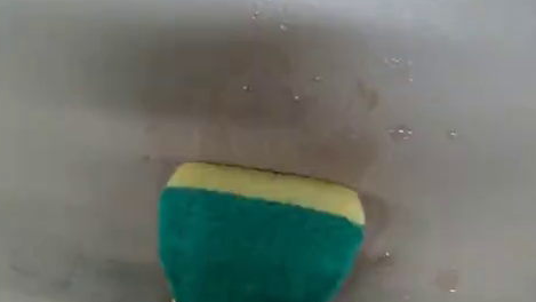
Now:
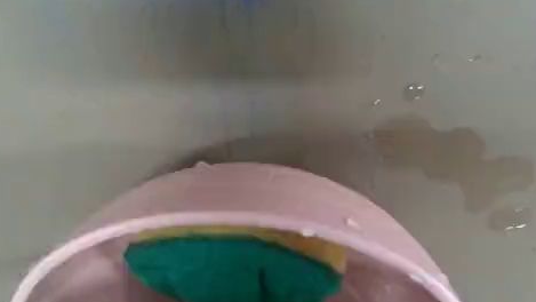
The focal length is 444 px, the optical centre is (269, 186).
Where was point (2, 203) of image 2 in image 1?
out of view
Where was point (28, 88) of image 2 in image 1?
out of view
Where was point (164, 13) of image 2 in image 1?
out of view
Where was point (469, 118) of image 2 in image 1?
out of view
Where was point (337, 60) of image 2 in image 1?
out of view
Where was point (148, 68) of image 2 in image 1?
out of view
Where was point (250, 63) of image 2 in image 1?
out of view
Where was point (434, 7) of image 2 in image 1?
out of view
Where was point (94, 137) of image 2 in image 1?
out of view
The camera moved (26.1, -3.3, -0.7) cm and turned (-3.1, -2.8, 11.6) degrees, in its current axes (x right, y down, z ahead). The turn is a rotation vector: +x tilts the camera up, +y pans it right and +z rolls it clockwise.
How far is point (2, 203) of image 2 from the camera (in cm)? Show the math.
In image 1: out of view, so can't triangulate
Depth ≈ 16.9 cm
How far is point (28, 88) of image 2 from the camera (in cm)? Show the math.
In image 1: out of view, so can't triangulate
Depth ≈ 15.1 cm
